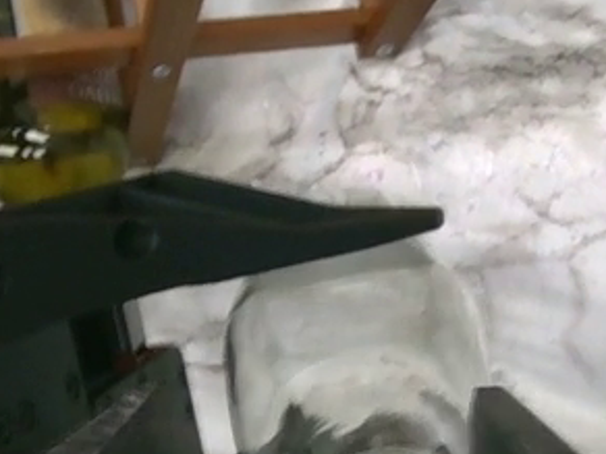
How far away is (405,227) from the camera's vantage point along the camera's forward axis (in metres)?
0.21

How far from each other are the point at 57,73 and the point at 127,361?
21.5 centimetres

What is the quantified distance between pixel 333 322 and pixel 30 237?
0.210ft

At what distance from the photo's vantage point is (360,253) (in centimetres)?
21.0

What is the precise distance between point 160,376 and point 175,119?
0.961ft

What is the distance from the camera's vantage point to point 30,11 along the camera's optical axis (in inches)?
16.56

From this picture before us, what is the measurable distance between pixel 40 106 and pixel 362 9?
0.501 ft

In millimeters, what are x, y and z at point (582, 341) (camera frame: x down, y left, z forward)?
(49, -120, 378)

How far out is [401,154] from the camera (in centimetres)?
43.4

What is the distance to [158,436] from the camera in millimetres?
137

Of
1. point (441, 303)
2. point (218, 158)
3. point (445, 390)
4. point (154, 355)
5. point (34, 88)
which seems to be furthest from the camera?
point (218, 158)

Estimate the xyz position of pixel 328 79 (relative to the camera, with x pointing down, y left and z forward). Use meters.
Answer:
(-0.073, -0.014, 0.460)

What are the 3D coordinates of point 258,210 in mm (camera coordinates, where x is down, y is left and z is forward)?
(-4, 11, 224)

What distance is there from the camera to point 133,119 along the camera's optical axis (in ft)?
1.48

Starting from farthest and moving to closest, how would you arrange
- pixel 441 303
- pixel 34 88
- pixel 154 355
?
pixel 34 88, pixel 154 355, pixel 441 303

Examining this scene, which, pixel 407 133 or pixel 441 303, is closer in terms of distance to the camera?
pixel 441 303

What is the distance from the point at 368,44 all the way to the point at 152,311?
19.0cm

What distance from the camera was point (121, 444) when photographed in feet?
0.39

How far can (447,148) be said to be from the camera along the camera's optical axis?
42.3 centimetres

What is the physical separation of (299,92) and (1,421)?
0.31 m

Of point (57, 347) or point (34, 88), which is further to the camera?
point (34, 88)

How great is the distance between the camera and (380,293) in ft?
0.65

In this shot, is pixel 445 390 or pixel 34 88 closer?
pixel 445 390
